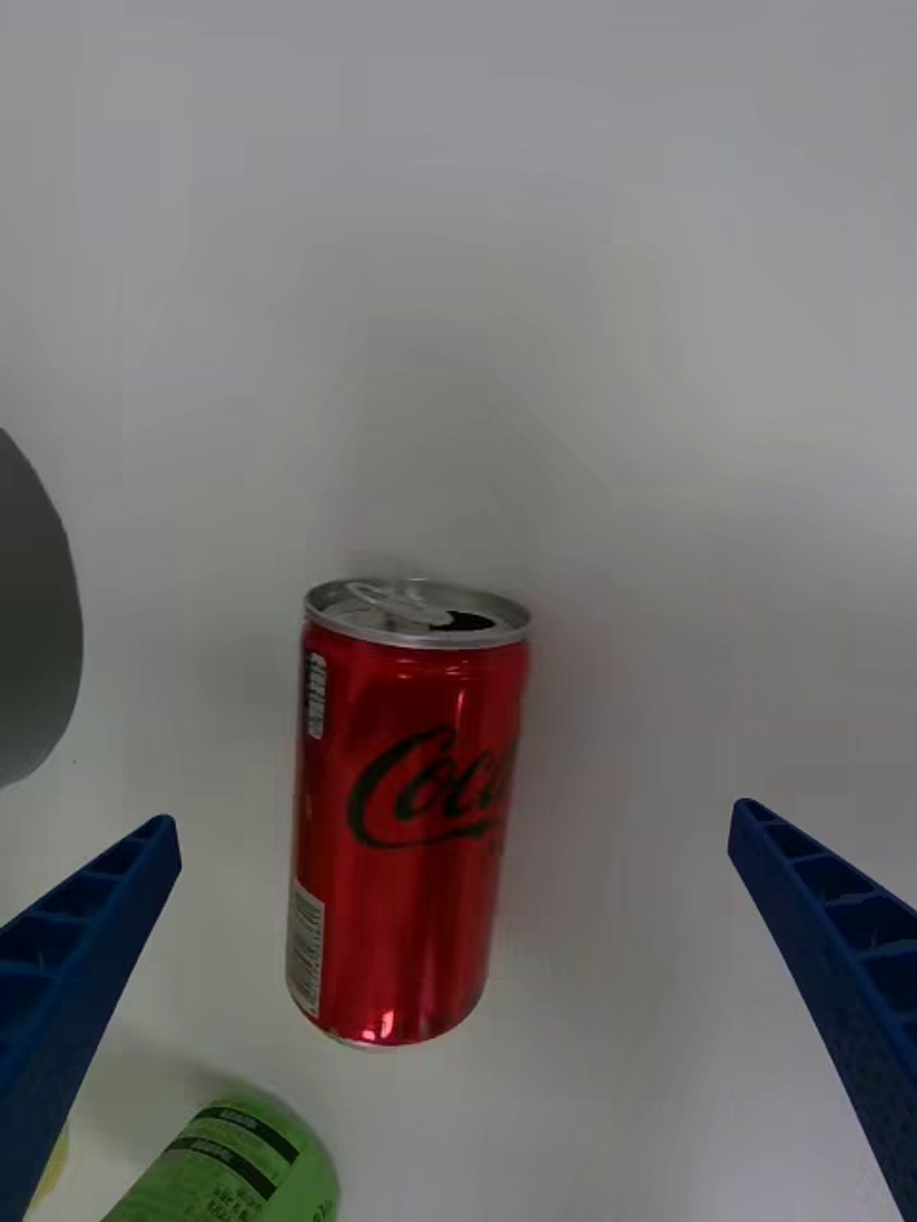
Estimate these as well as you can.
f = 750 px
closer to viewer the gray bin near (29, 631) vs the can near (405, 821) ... can
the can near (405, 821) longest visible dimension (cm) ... 11.2
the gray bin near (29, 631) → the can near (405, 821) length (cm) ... 15.6
